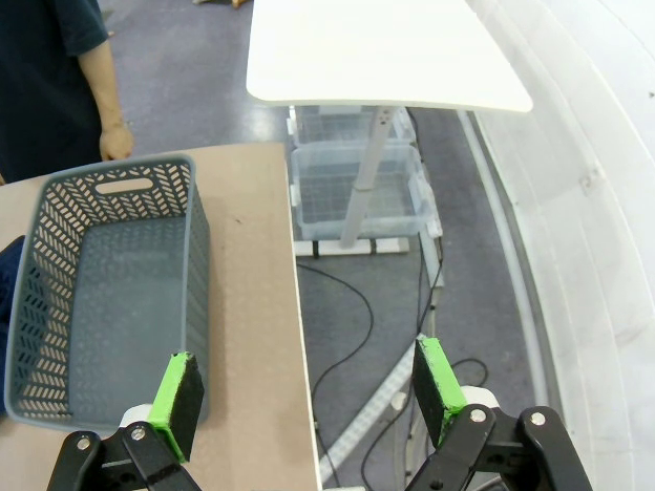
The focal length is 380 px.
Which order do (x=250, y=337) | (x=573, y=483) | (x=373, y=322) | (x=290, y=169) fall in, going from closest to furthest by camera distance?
(x=573, y=483) → (x=250, y=337) → (x=373, y=322) → (x=290, y=169)

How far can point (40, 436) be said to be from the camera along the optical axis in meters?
0.359

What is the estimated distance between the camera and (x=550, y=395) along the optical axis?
1.225 metres

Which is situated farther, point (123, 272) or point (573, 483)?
point (123, 272)

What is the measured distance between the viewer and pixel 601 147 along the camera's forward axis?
3.157ft

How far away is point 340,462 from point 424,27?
4.296ft

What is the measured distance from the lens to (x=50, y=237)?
0.404 meters

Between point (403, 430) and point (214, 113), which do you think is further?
point (214, 113)

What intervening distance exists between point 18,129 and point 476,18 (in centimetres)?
111.3

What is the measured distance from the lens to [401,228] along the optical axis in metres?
1.455

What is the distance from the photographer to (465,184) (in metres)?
1.675

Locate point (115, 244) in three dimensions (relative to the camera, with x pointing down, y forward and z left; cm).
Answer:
(-0.3, 48.6, 30.1)

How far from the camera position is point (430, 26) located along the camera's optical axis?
78.6 cm

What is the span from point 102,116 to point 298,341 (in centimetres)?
63.8

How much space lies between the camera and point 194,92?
181.7cm

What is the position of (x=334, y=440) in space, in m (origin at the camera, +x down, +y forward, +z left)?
(0.658, 1.176, -0.024)

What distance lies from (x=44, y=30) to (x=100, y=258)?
449mm
